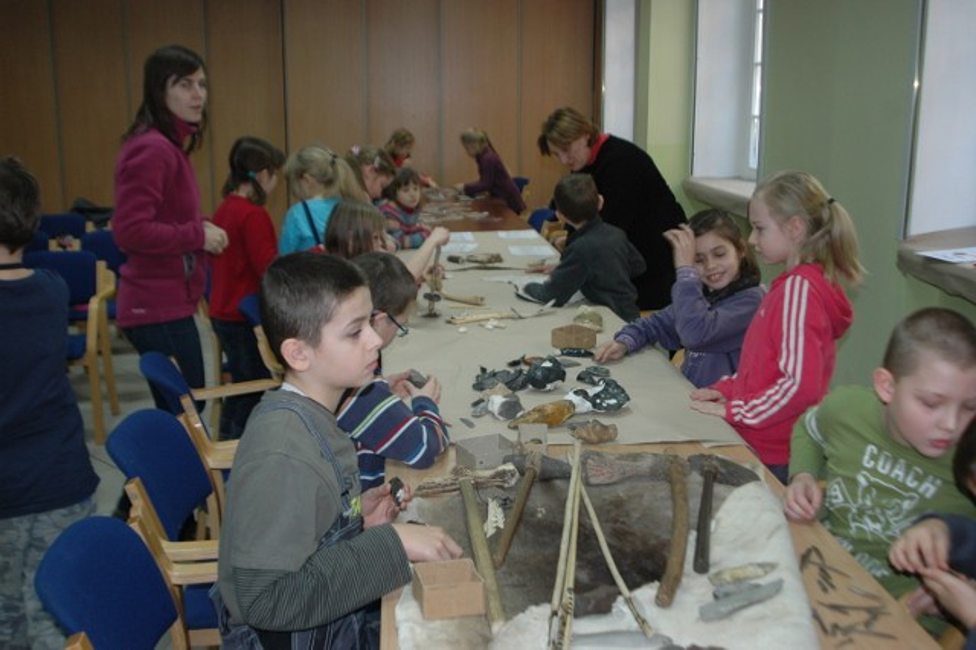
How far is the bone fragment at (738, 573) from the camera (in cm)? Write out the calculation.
Edges: (708, 580), (777, 565)
True size ≈ 11.5 cm
Size in pixels = sqrt((777 - 708)^2 + (580 - 565)^2) = 71 px
Focal length ≈ 890 px
Depth = focal length * true size / size in pixels = 890 * 11.5 / 71 = 144.2 cm
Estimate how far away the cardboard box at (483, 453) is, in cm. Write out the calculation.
Edges: (455, 457), (515, 447)
True size ≈ 13.5 cm
Size in pixels = sqrt((515 - 455)^2 + (457 - 447)^2) = 61 px
Depth = focal length * true size / size in pixels = 890 * 13.5 / 61 = 197.0 cm
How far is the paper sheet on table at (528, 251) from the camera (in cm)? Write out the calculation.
Edges: (508, 251), (555, 251)
True size ≈ 27.7 cm
Size in pixels = 555 - 508 = 47 px
Depth = focal length * true size / size in pixels = 890 * 27.7 / 47 = 524.5 cm
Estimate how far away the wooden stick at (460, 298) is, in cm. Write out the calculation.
Edges: (441, 295), (485, 302)
True size ≈ 19.1 cm
Size in pixels = sqrt((485 - 441)^2 + (302 - 295)^2) = 45 px
Depth = focal length * true size / size in pixels = 890 * 19.1 / 45 = 377.8 cm
